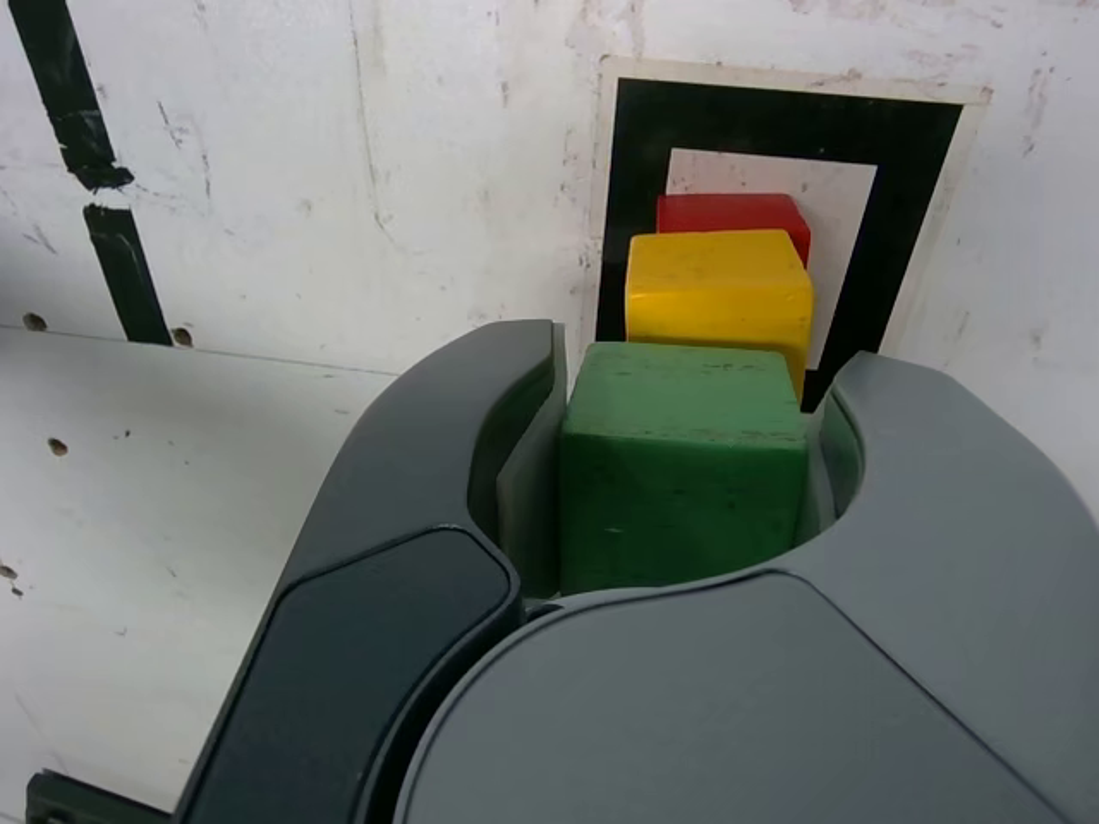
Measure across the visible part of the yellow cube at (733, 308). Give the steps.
True span ≈ 3.7 cm
Edges: (626, 296), (810, 317)
Span in the image = √((810 - 626)² + (317 - 296)²) = 185 px
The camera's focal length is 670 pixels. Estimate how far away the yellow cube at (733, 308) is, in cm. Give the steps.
Depth = focal length × true span / span in the image = 670 × 3.7 / 185 = 13.4 cm
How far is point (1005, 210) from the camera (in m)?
0.192
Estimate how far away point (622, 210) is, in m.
0.208
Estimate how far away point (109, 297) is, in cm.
25.7
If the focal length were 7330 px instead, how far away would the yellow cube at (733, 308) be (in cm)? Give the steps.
Depth = focal length × true span / span in the image = 7330 × 3.7 / 185 = 146.6 cm
